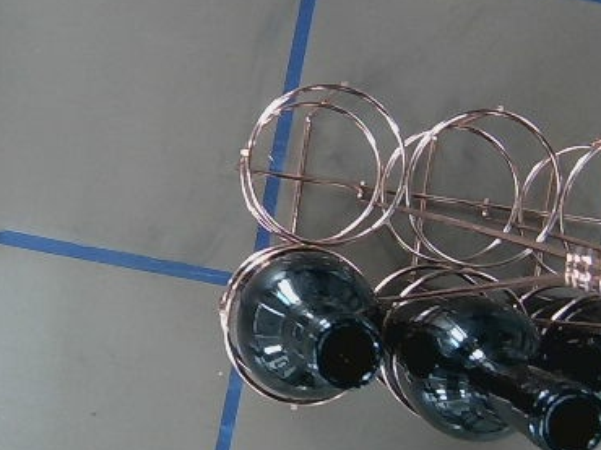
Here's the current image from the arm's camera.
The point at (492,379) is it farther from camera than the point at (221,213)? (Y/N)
N
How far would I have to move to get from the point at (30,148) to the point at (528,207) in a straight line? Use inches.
13.5
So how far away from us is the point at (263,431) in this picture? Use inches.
20.3
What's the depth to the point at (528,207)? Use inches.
21.0
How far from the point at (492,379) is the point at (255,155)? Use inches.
9.8
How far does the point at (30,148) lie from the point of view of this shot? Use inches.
19.6
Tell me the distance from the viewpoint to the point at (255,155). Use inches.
20.3
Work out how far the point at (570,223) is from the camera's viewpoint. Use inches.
21.2
